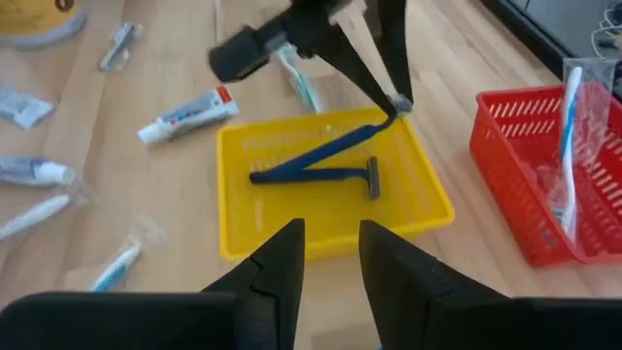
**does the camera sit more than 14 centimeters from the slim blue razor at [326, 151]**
Yes

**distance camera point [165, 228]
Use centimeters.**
26.6

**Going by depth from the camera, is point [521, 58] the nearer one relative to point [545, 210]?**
No

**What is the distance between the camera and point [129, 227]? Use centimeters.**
26.7

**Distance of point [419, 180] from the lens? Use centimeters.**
23.8

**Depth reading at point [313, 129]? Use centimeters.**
26.6

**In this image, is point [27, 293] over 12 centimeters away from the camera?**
Yes

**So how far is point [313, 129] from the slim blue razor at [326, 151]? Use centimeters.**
2.4

